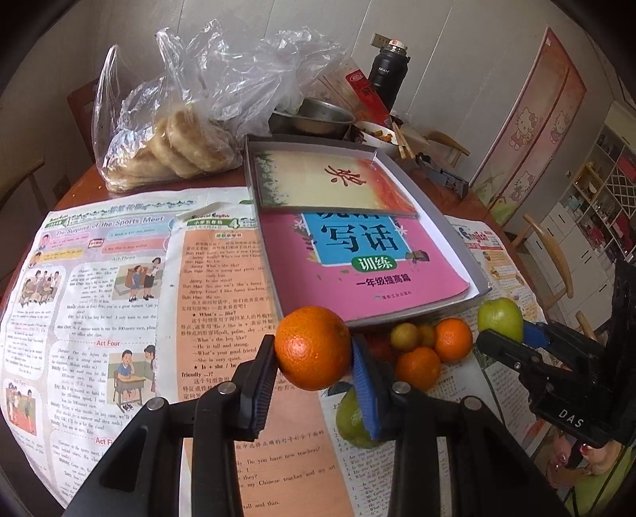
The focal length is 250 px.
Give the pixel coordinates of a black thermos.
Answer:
[387,71]

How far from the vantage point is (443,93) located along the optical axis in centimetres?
90.3

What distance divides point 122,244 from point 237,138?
209 mm

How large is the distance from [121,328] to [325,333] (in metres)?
0.164

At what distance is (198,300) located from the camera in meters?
0.178

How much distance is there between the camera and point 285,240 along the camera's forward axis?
0.226m

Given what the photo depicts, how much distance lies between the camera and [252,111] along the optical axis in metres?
0.254

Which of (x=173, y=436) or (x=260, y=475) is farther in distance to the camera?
(x=260, y=475)

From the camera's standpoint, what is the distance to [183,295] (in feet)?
0.578

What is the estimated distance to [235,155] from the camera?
0.915 ft

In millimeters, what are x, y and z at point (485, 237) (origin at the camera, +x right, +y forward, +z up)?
(316, 366, 75)

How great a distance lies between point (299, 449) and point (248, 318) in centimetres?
10.3

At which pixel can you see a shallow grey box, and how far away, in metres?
(446, 234), 0.270 metres

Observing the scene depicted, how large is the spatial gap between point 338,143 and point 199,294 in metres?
0.311

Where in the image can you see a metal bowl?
[321,115]

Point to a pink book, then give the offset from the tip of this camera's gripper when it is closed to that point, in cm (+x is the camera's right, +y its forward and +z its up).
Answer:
(357,262), offset (4.1, 9.9, 4.9)

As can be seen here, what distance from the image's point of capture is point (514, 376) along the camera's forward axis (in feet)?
0.640

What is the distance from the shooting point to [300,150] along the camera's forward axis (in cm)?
32.8

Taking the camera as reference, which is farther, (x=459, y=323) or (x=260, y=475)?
(x=459, y=323)

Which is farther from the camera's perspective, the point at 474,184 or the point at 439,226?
the point at 474,184

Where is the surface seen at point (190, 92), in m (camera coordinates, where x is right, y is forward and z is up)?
(-0.133, 0.179, 0.198)
